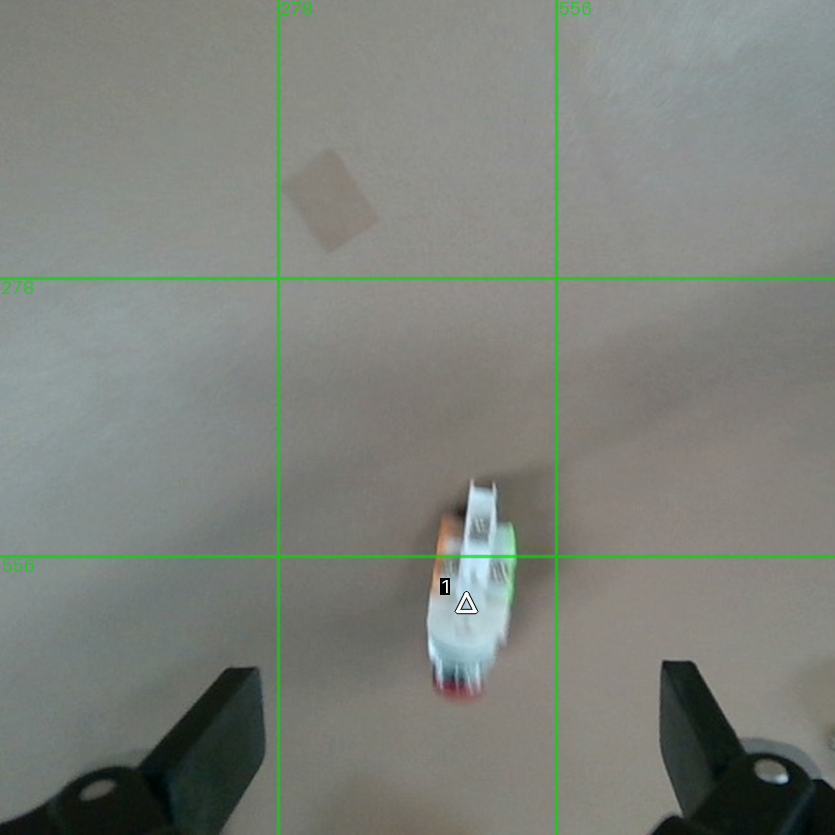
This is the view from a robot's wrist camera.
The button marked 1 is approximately 3.2 cm in width.
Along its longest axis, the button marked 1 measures 8.7 cm.
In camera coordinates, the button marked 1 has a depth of 25.6 cm.
